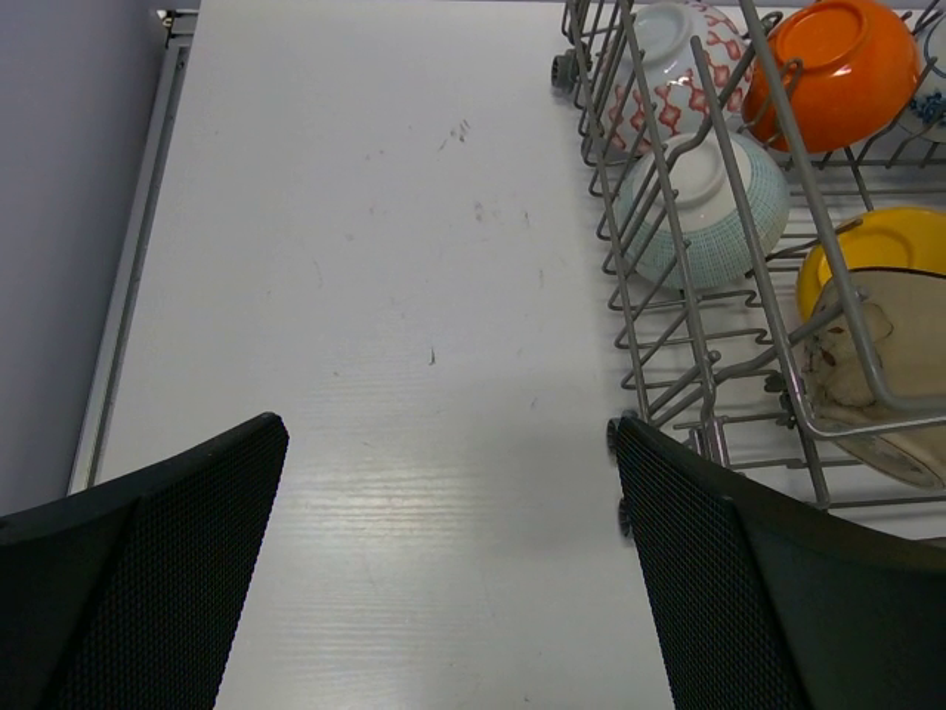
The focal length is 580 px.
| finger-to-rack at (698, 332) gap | 16.4 cm |
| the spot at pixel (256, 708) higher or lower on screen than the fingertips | Lower |
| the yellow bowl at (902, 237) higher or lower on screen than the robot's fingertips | Higher |
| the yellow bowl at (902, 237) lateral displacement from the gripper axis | Right 25.6 cm |
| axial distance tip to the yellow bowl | 18.9 cm |
